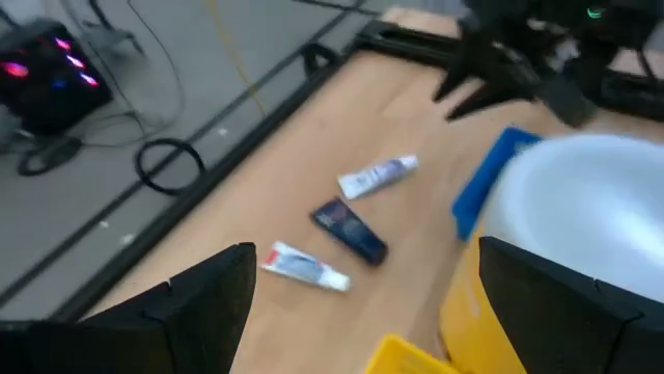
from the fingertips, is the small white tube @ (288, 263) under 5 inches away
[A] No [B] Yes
[A] No
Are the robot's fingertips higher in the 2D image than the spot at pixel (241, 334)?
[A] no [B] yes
[B] yes
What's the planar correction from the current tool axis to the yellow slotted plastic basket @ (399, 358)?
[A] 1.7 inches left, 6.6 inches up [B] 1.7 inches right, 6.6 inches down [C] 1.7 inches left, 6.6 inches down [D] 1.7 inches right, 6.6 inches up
[B] 1.7 inches right, 6.6 inches down
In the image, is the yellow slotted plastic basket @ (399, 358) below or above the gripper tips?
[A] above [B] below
[B] below
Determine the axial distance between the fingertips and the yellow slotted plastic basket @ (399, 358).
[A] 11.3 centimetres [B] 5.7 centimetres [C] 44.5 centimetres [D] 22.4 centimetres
[A] 11.3 centimetres
